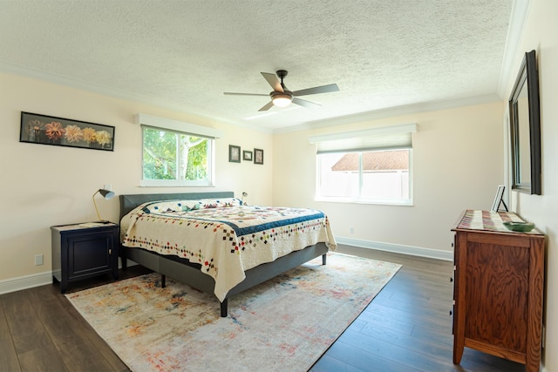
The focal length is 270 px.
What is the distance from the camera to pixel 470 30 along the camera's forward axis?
226 centimetres

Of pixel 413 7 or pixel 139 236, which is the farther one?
pixel 139 236

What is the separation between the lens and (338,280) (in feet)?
10.7

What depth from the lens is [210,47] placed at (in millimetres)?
2531

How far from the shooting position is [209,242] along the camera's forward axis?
2455mm

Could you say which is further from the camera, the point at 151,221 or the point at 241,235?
the point at 151,221

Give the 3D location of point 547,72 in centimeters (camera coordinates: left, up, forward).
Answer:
(-151, 64, 150)

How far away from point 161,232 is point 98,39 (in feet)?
6.45

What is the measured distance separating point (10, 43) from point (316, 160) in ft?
15.2

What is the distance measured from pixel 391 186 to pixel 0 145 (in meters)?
5.38

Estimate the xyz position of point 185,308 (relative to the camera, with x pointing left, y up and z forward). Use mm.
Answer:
(887, -1164, 2523)

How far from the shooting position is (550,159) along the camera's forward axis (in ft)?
4.70

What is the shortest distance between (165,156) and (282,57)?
264 cm

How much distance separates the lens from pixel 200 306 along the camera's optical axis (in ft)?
8.46

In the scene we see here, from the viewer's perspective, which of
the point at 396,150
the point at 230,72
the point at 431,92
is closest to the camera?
the point at 230,72

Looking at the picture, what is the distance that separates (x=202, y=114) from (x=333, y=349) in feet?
13.7

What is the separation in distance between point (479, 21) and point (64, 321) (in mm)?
4253

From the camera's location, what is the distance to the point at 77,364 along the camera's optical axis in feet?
5.72

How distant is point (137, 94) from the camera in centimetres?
386

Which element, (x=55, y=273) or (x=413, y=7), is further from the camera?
(x=55, y=273)

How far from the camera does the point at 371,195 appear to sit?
5004mm

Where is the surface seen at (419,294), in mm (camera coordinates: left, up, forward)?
(-1499, -1160, 2838)

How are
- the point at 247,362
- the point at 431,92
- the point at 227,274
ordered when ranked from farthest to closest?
the point at 431,92, the point at 227,274, the point at 247,362
